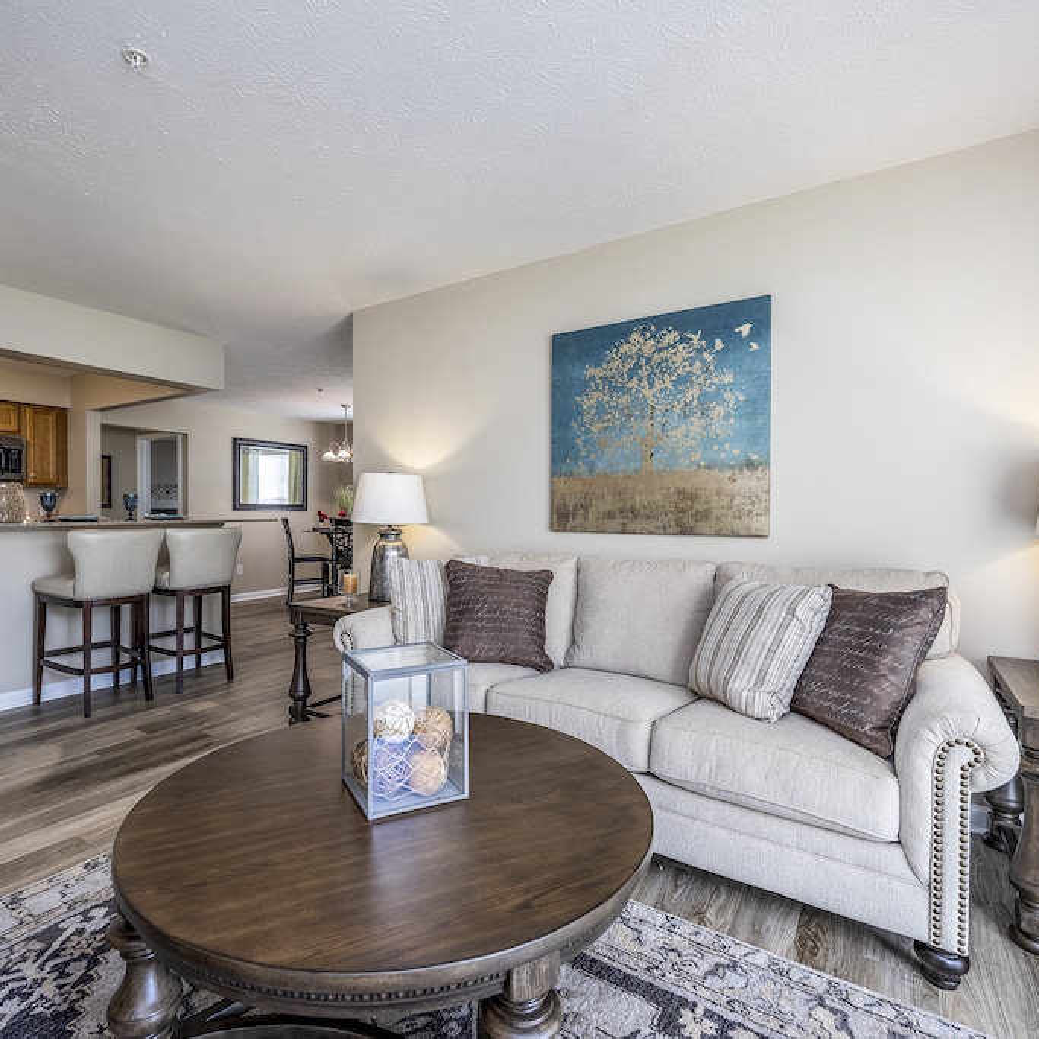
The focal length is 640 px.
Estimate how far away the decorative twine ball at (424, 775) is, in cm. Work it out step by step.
Endpoints: (427, 749), (427, 796)
Real size ≈ 9.9 cm
Size in the image = 796 − 749 = 47 px
Distance = focal length × real size / size in the image = 640 × 9.9 / 47 = 134.8 cm
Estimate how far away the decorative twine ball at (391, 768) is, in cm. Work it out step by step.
Endpoints: (393, 737), (386, 799)
Real size ≈ 12.9 cm
Size in the image = √((393 − 386)² + (799 − 737)²) = 62 px
Distance = focal length × real size / size in the image = 640 × 12.9 / 62 = 133.2 cm
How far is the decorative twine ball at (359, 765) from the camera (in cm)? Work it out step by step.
Endpoints: (362, 739), (362, 786)
Real size ≈ 9.9 cm
Size in the image = 786 − 739 = 47 px
Distance = focal length × real size / size in the image = 640 × 9.9 / 47 = 134.8 cm
